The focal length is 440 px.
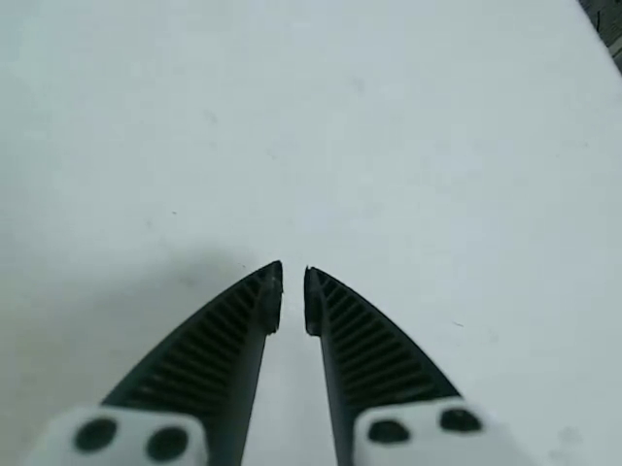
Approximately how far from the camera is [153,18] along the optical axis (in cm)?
17.7

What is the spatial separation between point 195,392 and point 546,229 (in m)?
0.20

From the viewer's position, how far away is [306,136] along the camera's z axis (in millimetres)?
185

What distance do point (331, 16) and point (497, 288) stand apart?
14.9 centimetres

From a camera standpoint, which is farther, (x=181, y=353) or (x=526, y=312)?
(x=526, y=312)

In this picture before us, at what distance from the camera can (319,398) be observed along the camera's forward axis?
0.578 feet

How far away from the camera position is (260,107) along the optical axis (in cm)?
18.5

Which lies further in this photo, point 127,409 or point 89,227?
point 89,227

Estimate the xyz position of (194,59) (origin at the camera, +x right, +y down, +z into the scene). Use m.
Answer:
(-0.052, -0.072, 0.182)

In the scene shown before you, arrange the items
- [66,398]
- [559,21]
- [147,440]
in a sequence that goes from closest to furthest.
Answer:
[147,440]
[66,398]
[559,21]

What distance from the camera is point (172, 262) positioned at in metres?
0.17

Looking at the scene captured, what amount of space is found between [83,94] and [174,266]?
7.4 centimetres

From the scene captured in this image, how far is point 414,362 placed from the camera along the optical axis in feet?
0.31

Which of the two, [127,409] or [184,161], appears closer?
[127,409]

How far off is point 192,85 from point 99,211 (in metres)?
0.06

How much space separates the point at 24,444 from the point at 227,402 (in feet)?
0.39

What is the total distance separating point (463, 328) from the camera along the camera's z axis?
194 mm

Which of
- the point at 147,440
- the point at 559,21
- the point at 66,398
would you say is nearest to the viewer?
the point at 147,440

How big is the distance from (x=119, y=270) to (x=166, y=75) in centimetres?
8.0

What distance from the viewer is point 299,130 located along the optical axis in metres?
0.18

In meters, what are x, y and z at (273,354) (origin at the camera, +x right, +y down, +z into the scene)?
(-0.019, 0.049, 0.175)

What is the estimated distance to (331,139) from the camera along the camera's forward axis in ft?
0.62

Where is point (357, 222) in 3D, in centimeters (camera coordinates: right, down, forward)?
(1.6, -0.4, 18.6)
